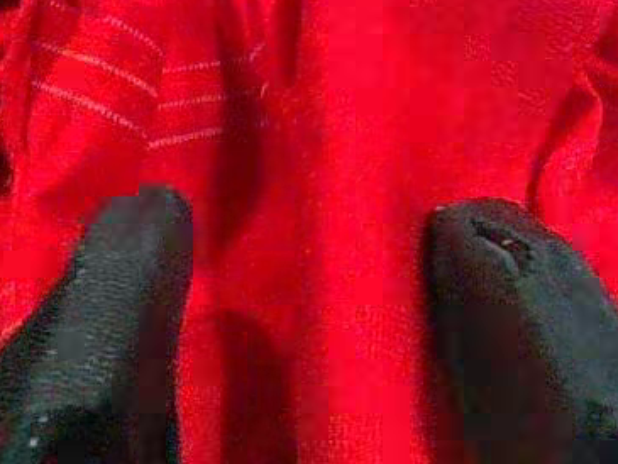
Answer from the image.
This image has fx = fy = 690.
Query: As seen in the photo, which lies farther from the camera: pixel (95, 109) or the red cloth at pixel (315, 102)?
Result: Pixel (95, 109)
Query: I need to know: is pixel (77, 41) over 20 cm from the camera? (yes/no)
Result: No
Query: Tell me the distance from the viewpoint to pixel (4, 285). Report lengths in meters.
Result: 0.112 m
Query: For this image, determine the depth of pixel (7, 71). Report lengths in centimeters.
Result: 11.7 cm
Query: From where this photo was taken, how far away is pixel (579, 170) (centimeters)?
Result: 11.7 cm
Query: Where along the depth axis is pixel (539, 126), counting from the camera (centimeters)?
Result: 11.2 cm
